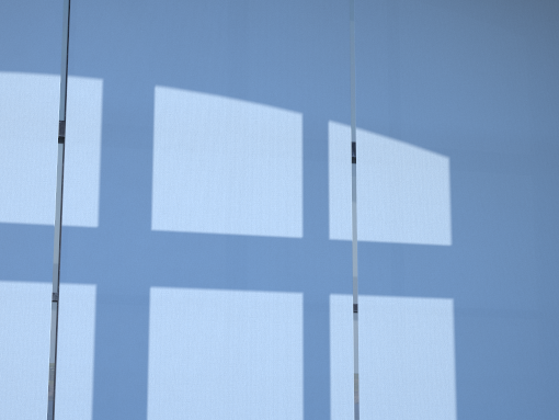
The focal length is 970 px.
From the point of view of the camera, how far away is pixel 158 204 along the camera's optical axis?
425 centimetres

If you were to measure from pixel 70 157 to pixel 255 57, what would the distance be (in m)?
0.98

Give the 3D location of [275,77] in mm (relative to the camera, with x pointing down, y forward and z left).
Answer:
(-610, 4521, 20)

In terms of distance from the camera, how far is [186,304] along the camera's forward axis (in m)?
4.19

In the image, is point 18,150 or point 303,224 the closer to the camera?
point 18,150

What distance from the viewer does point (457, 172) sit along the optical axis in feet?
15.4

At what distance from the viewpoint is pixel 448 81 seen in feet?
15.6

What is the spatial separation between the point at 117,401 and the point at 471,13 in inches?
99.9

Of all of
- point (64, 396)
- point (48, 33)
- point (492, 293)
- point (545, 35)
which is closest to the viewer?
point (64, 396)

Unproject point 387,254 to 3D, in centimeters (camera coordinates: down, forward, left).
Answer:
(21, 450, -49)

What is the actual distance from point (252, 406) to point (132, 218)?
0.97m

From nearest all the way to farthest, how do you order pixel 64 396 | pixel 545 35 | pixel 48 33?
pixel 64 396
pixel 48 33
pixel 545 35

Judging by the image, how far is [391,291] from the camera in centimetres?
447

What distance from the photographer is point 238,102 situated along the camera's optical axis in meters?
4.45

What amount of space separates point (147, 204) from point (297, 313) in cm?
82

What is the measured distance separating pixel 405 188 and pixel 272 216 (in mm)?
662

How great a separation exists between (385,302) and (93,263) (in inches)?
52.4

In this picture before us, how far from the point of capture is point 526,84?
16.0 ft

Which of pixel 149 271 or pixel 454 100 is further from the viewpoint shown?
pixel 454 100

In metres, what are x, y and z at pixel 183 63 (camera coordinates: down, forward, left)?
(-0.66, 4.41, 0.44)

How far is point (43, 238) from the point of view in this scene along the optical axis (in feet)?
13.4

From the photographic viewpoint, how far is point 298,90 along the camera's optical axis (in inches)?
179

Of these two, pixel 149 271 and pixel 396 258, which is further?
pixel 396 258
